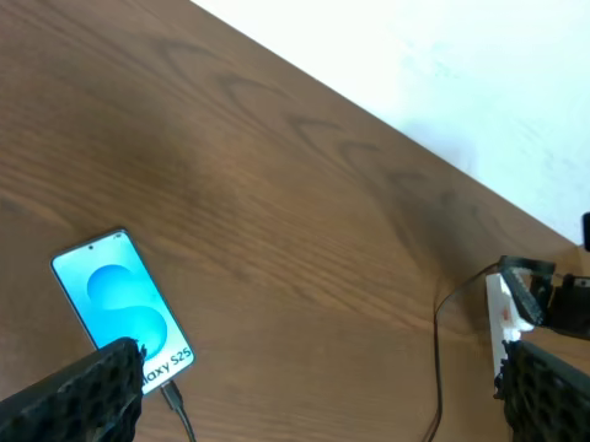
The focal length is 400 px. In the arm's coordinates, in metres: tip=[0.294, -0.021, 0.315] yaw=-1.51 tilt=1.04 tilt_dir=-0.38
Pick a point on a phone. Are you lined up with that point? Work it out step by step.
Phone: at (118, 302)
Going straight down, the gripper lands at: (87, 391)
Offset right in the picture ≈ 0.008 m
Offset up in the picture ≈ 0.075 m
Picture right, in the arm's axes = (cos(yaw), sin(yaw)) = (cos(-1.51), sin(-1.51)) = (0.061, -0.998)
Picture up, in the arm's axes = (-sin(yaw), cos(yaw)) = (0.998, 0.061)
Move = offset right × picture right + offset up × picture up = 0.008 × (0.061, -0.998) + 0.075 × (0.998, 0.061) = (0.075, -0.003) m
Target = tip + move = (0.294, -0.021) + (0.075, -0.003) = (0.369, -0.024) m
Length of the move = √(0.075² + (-0.003)²) = 0.075 m
Lined up (within 0.02 m)? 0.075 ≥ 0.02, so no
